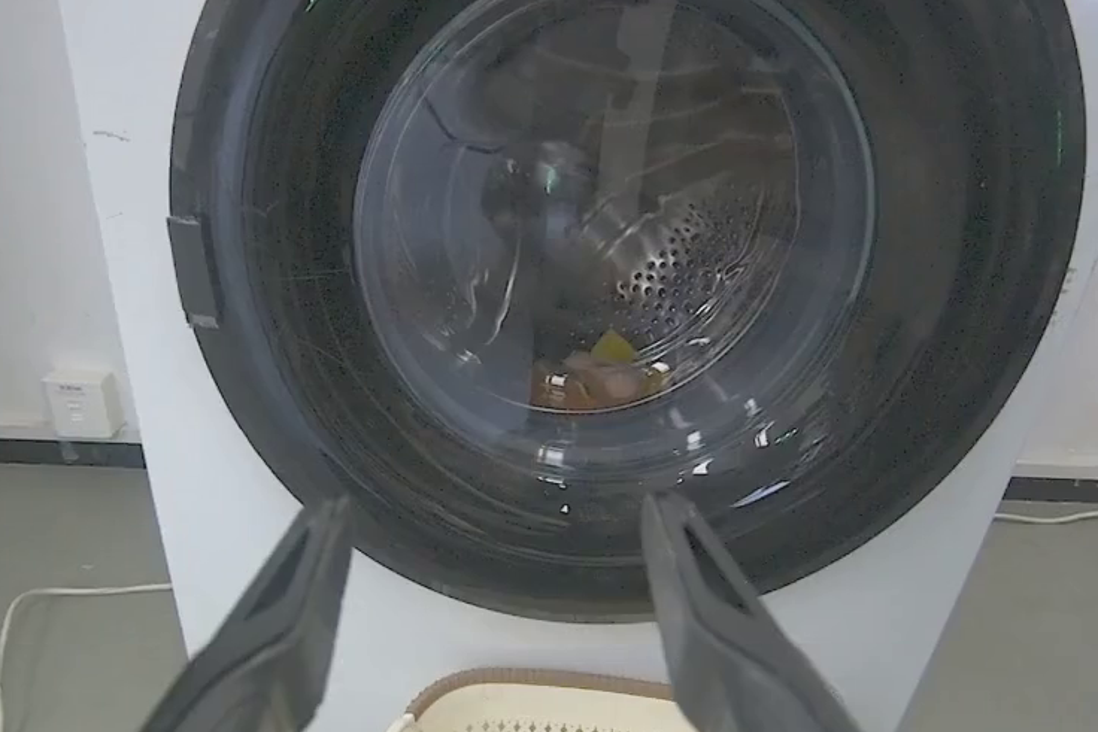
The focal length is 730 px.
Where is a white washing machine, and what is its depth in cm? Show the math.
Position in the image: (587, 230)
Edges: (126, 352), (1062, 352)
Apparent size = 1062 − 126 = 936 px
True size ≈ 60.3 cm
Depth = focal length × true size ÷ apparent size = 730 × 60.3 ÷ 936 = 47.0 cm
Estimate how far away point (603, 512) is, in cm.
49.4
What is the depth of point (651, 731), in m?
0.593
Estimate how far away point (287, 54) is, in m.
0.373
